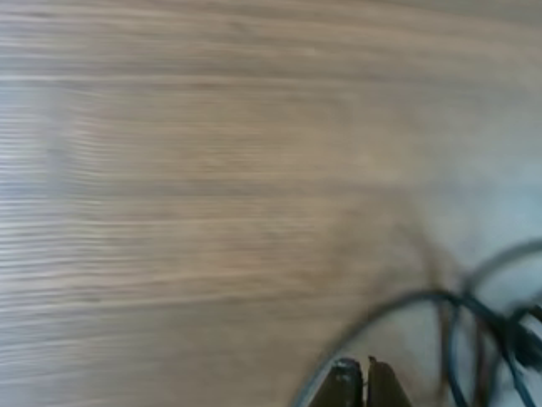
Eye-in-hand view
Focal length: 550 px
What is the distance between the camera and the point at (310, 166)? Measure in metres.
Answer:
Close to 0.286 m.
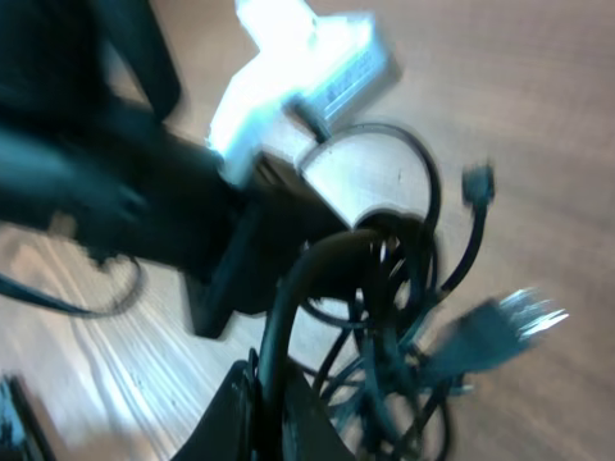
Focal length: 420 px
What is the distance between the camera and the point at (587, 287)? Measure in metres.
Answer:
Close to 0.320 m.
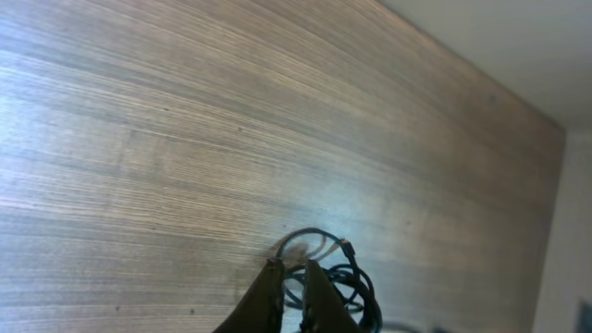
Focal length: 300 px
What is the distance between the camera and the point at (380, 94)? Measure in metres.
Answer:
Close to 0.468 m.
